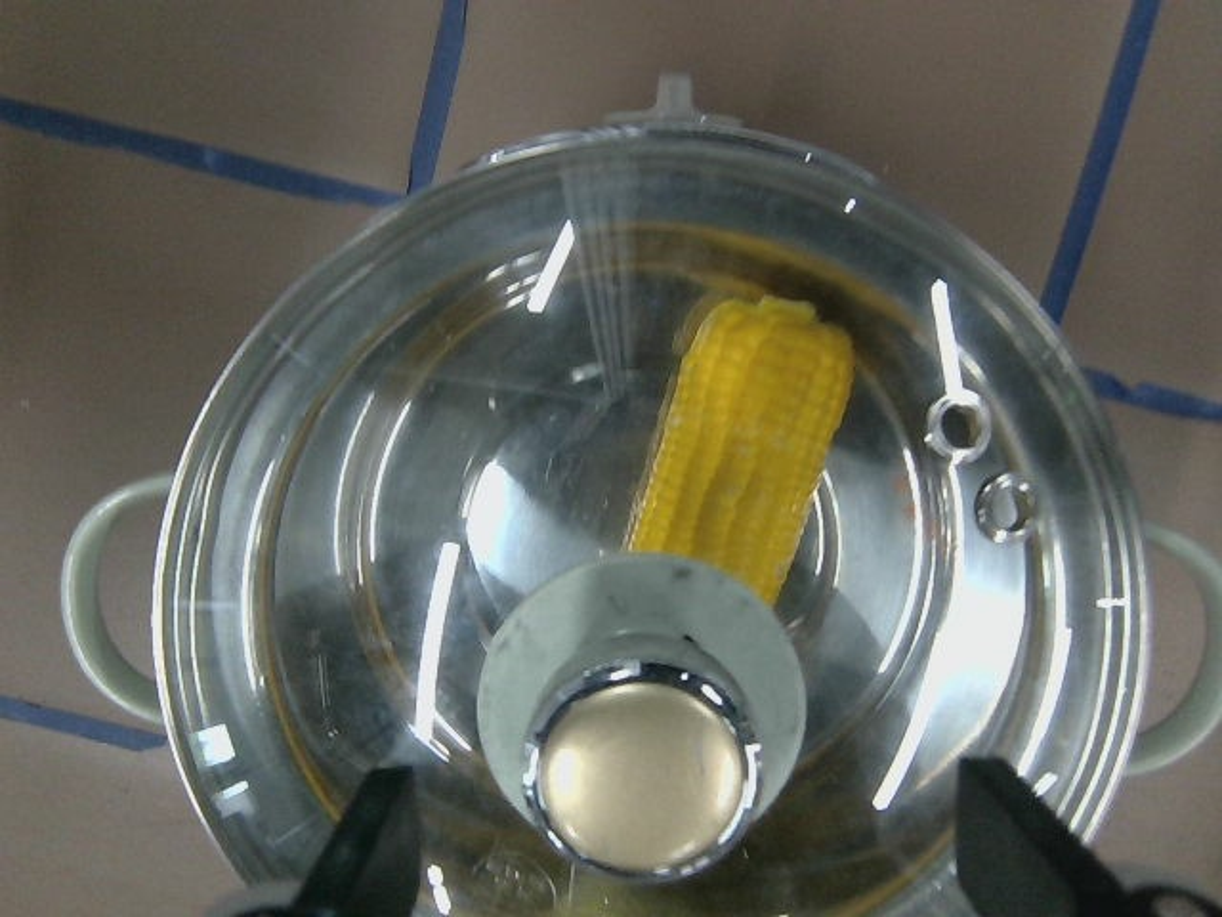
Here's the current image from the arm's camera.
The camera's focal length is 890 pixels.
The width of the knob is 6cm.
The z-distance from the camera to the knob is 16cm.
